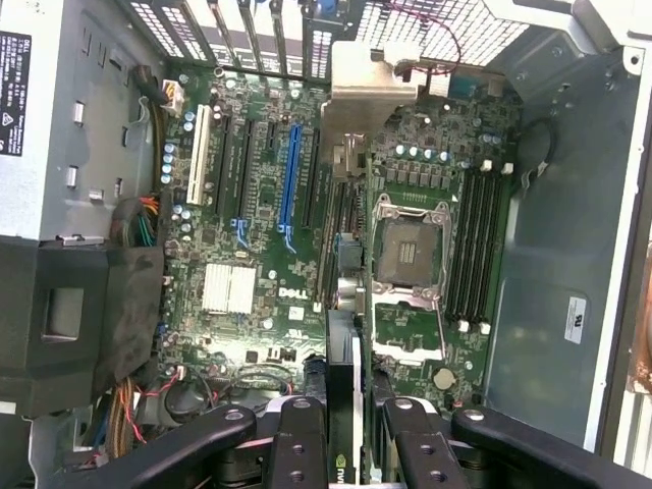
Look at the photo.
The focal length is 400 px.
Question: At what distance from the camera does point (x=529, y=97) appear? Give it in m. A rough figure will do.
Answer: I'd estimate 0.32 m.

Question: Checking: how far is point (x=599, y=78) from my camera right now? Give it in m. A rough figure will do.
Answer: Looks like 0.26 m.

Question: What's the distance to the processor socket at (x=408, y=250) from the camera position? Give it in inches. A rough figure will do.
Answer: Its depth is about 15 in.

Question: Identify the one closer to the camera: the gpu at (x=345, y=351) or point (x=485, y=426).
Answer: The nearer one is point (x=485, y=426).

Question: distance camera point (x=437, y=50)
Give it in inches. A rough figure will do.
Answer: That's 12 in.

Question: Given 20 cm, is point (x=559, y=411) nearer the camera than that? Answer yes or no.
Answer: No

